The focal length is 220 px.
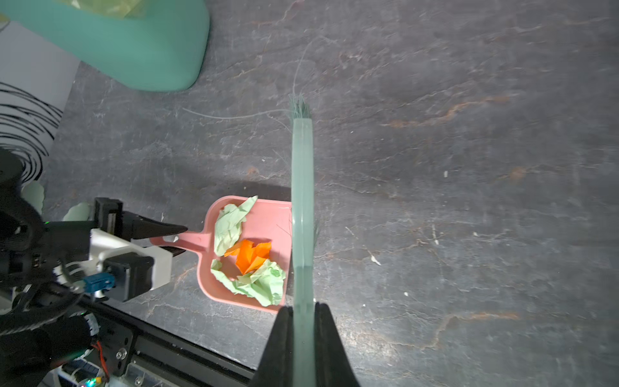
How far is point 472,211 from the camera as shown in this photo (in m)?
0.290

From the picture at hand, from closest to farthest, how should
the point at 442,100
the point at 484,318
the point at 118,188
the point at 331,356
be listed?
the point at 331,356, the point at 484,318, the point at 442,100, the point at 118,188

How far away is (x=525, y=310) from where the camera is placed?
0.263m

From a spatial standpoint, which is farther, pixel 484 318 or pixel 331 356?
pixel 484 318

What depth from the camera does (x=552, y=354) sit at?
0.827 feet

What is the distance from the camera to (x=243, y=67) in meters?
0.398

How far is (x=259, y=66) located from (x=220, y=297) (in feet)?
1.192

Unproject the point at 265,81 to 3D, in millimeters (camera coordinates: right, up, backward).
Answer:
(-65, 184, -384)

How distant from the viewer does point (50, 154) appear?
1.543ft

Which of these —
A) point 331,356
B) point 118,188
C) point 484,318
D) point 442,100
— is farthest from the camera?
point 118,188

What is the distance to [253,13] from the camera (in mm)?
411

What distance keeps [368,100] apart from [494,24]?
0.667 ft

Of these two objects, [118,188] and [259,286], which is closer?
[259,286]

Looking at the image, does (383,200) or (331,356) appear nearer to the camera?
(331,356)

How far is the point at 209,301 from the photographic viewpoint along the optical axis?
0.348m

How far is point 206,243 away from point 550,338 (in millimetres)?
445

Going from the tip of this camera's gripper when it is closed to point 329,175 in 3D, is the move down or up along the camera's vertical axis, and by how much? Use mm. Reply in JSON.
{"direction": "up", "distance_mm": 76}

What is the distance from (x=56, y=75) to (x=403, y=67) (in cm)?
75.4

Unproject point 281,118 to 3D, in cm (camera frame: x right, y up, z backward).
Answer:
(-3.5, 11.8, -36.7)

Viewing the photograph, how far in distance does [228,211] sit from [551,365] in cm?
43.7

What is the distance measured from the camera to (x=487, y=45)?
0.315 metres

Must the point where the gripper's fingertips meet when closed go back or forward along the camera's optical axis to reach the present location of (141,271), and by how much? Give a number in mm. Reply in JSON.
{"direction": "forward", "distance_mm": 99}

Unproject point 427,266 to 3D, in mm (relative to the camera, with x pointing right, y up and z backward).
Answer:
(169, -93, -291)

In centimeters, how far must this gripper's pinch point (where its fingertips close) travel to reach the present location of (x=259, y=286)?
22.9

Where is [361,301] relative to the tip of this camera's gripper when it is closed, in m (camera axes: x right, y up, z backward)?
(0.083, -0.092, -0.208)

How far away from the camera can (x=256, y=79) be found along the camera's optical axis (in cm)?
38.9

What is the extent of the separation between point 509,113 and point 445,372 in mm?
333
